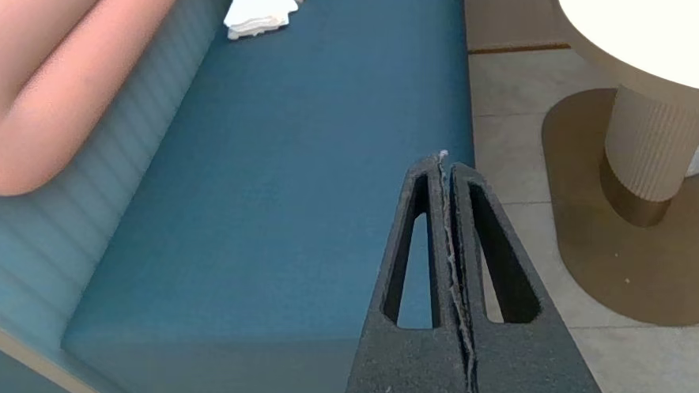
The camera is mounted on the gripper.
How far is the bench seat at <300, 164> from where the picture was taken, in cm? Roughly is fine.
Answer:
78 centimeters.
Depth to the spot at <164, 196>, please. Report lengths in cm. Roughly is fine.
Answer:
80 centimeters.
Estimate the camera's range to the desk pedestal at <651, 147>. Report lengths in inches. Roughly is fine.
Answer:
37 inches.
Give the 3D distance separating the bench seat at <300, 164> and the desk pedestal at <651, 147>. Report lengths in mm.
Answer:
680 millimeters.
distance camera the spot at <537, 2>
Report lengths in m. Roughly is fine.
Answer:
1.52 meters.
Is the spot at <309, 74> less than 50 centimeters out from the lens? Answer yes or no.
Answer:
No.
